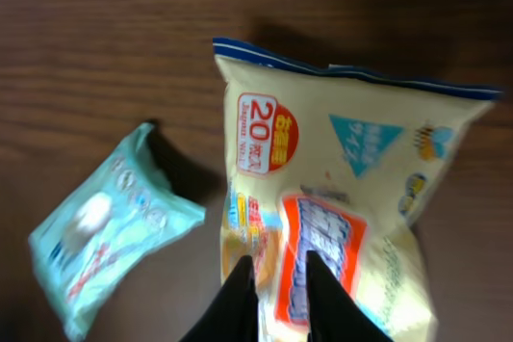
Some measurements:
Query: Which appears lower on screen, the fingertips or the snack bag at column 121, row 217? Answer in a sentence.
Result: The fingertips are lower in the 2D image.
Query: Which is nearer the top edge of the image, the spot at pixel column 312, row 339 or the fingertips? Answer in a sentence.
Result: The fingertips are nearer the top of the image than the spot at pixel column 312, row 339.
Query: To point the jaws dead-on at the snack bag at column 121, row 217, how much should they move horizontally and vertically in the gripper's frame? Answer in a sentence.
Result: Shift 90 mm left and 33 mm down.
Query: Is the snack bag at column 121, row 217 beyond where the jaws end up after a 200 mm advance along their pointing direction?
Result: no
